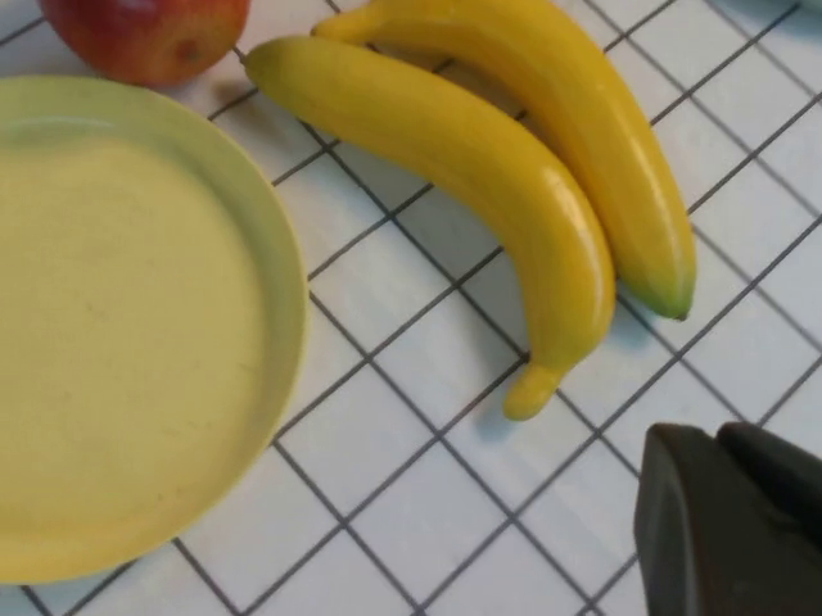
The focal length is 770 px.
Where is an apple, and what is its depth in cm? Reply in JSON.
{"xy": [149, 32], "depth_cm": 27.4}
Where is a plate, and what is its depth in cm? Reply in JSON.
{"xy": [127, 321], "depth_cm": 29.1}
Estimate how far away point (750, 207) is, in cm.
32.2
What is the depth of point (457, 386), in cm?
29.5
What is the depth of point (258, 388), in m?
0.287
